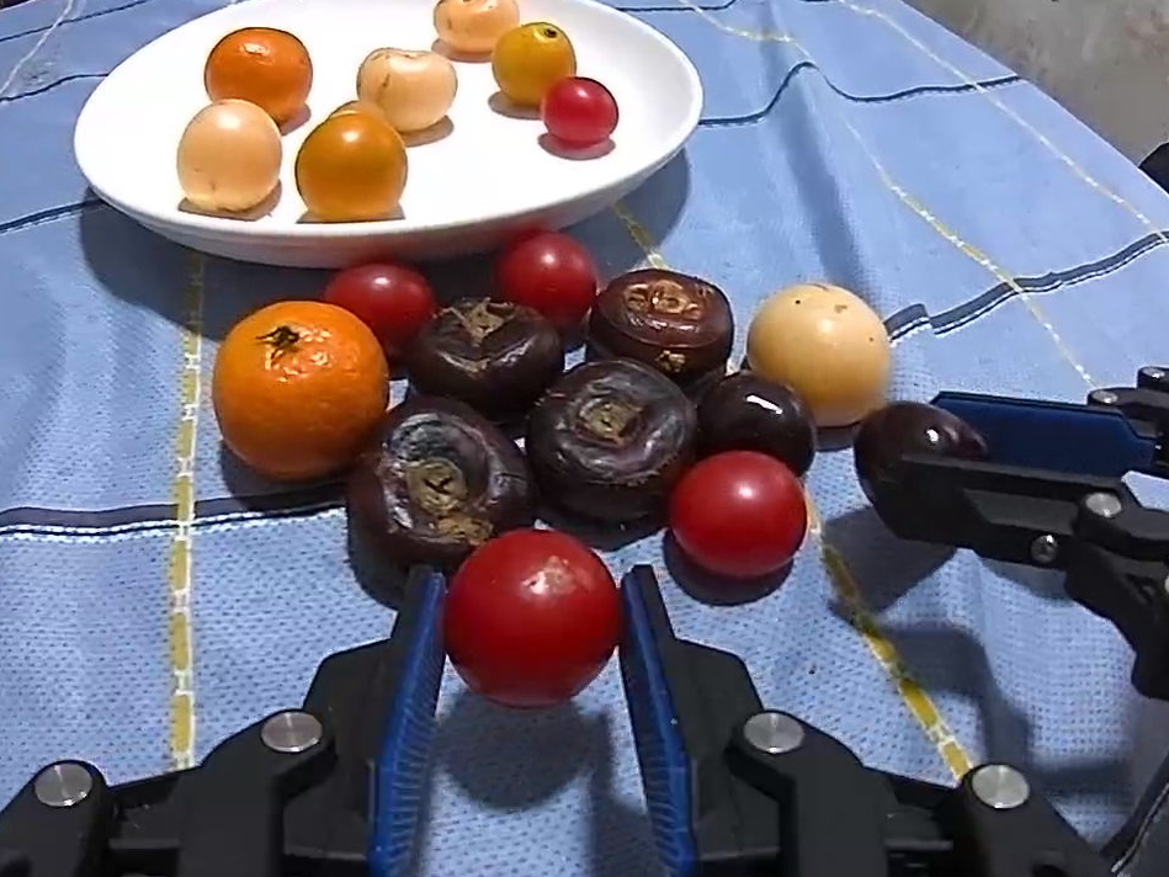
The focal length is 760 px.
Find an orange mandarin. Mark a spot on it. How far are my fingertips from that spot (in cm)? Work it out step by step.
Where the fingertips would meet: pixel (527, 602), depth ≈ 13.1 cm
Orange mandarin: pixel (299, 391), depth ≈ 16.6 cm
Forward = object depth − fingertip depth = 16.6 − 13.1 = 3.5 cm
Right of the fingertips ≈ -5.1 cm
Down from the fingertips ≈ -3.8 cm
Distance = √(forward² + right² + down²) = √(3.5² + (-5.1)² + (-3.8)²) = 7.3 cm
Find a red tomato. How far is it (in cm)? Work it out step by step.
Pixel: (532, 634)
Edges: (531, 529), (531, 707)
Size in the image = 707 − 529 = 178 px
True size ≈ 2.8 cm
Distance from the camera = focal length × true size ÷ size in the image = 760 × 2.8 ÷ 178 = 12.0 cm
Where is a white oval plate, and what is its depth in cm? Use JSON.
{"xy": [639, 170], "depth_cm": 22.7}
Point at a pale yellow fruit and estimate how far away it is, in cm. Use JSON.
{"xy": [819, 354], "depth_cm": 18.8}
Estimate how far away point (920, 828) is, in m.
0.064
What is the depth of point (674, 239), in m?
0.267
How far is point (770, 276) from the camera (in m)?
0.254
